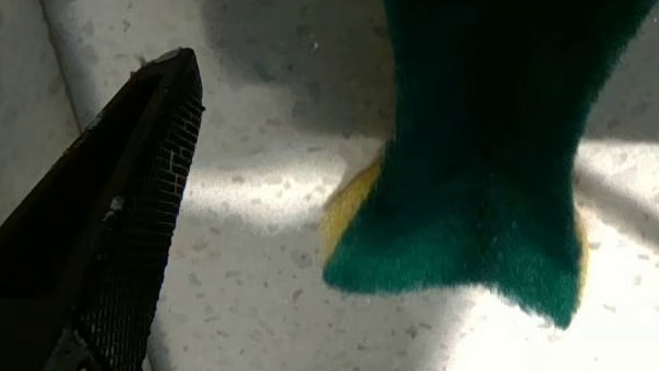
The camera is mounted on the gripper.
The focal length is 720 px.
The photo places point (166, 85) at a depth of 11.2 centimetres.
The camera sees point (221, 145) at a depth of 15.9 centimetres.
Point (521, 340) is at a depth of 18.5 centimetres.
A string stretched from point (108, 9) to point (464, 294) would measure 10.3 centimetres.
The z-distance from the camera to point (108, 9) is 14.2 centimetres.
